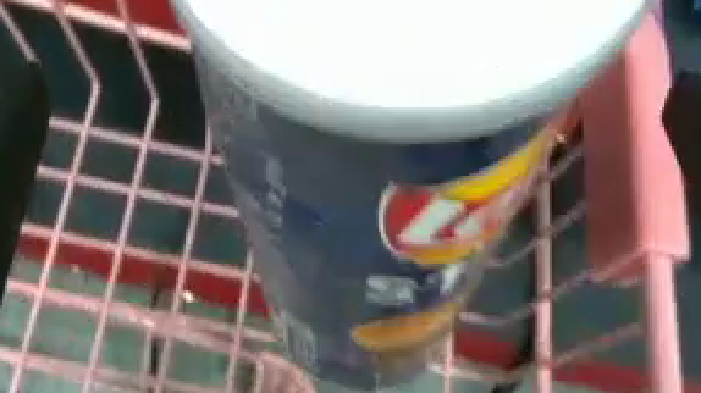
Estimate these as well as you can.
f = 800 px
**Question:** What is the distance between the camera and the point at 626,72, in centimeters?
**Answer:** 21.3 centimeters

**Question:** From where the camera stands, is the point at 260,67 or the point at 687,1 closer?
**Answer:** the point at 260,67

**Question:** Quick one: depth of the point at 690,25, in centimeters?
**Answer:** 49.4 centimeters

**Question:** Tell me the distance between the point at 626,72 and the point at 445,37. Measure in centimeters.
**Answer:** 12.6 centimeters

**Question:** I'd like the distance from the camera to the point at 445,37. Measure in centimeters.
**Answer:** 10.3 centimeters

